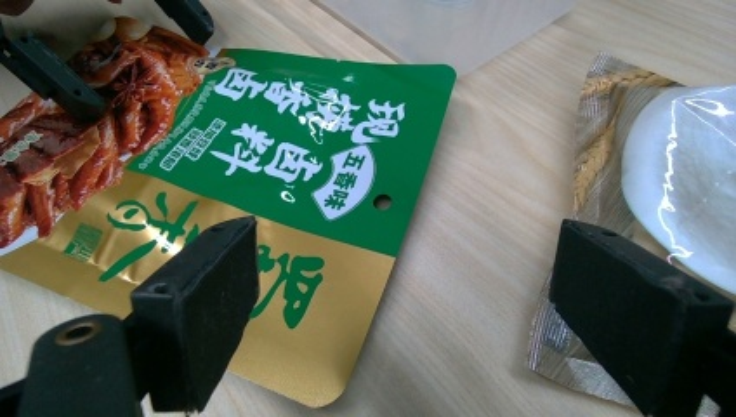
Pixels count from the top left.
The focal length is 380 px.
I need to know: is the spot at pixel x=452, y=77 nearer the camera than the spot at pixel x=386, y=44 is? yes
I need to know: is the spot at pixel x=200, y=299 nearer the camera than the spot at pixel x=28, y=317 is? yes
I need to know: is the spot at pixel x=224, y=141 nearer the camera than the spot at pixel x=282, y=59 is? yes
i need the depth for the spot at pixel x=207, y=77 The range from the camera to the spot at pixel x=207, y=77 is 20.3 cm.
